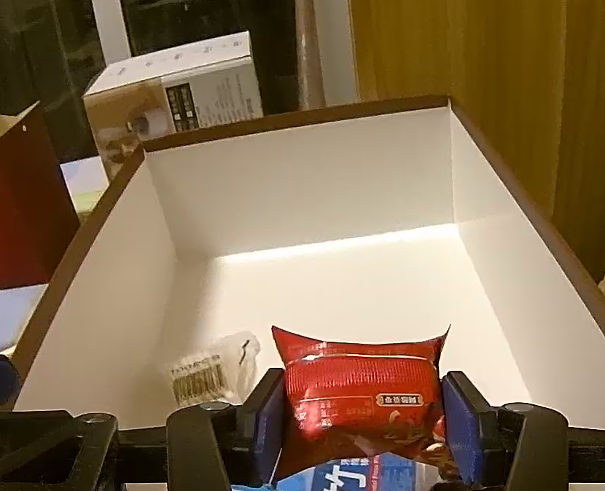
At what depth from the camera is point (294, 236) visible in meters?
0.449

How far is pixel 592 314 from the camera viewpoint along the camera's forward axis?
0.611 feet

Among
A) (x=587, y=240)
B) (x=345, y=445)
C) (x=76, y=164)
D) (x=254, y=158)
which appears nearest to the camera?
(x=345, y=445)

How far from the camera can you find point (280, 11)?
5.675ft

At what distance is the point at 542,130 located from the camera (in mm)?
741

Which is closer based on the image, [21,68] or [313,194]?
[313,194]

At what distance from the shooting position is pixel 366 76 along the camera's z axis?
68.8cm

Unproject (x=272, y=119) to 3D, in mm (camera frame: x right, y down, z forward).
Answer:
(-23, -95, 405)

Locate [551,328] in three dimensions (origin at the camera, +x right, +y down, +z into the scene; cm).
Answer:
(11.7, 4.0, 23.6)

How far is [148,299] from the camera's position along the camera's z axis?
0.378m

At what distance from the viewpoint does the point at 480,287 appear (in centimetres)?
37.3

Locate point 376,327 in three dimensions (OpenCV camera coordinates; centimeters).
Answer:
(4.9, 5.5, 36.2)

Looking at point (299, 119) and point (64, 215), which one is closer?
point (299, 119)

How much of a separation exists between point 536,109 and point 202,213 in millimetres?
533

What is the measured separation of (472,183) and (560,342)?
162 mm

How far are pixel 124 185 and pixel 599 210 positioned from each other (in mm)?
777

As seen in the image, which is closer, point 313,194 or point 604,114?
point 313,194

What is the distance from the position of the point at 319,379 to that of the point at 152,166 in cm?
32.2

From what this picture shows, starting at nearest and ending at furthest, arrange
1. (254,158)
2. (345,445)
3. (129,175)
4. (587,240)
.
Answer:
(345,445), (129,175), (254,158), (587,240)

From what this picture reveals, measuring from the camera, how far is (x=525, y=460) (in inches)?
2.84

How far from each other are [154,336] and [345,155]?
0.196 meters

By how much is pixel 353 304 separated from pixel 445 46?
0.441 meters

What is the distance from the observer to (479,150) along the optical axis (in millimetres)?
326
